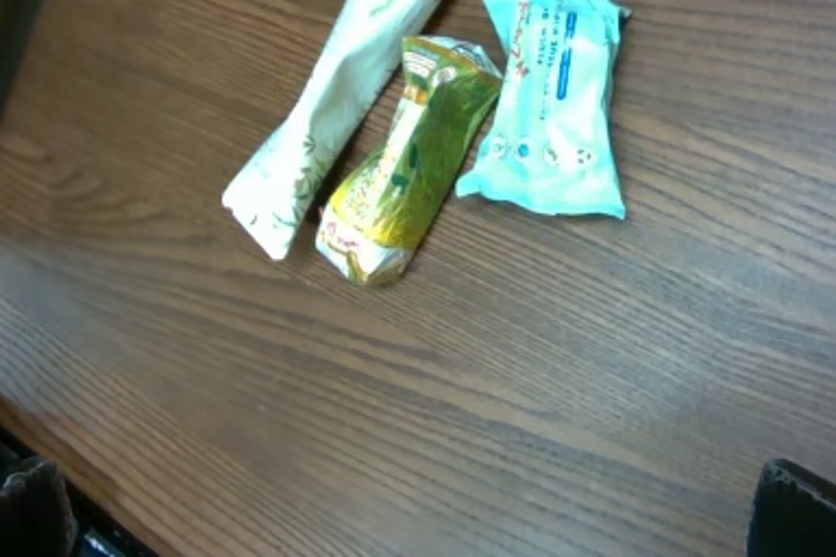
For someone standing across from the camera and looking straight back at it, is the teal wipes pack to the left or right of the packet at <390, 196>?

left

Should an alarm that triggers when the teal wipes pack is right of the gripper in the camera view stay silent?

no

